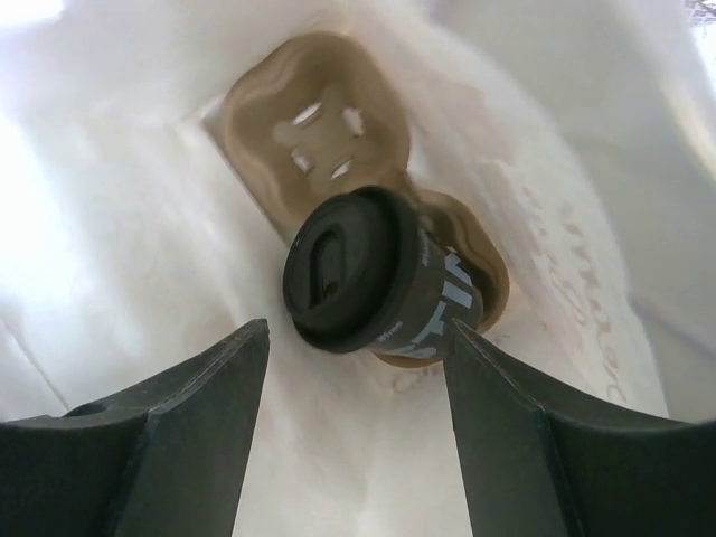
> From where this photo was taken, how far away is point (554, 386)?
9.1 cm
> If I'm looking through this camera, how far away is point (195, 520)?
8.7 cm
> Check whether point (509, 423) lies at a greater depth than point (25, 489).
yes
> Estimate the distance from the camera to point (555, 472).
6.6 cm
> Quick one: depth of point (176, 417)?
7.8 cm
> depth of point (133, 481)
6.3 cm
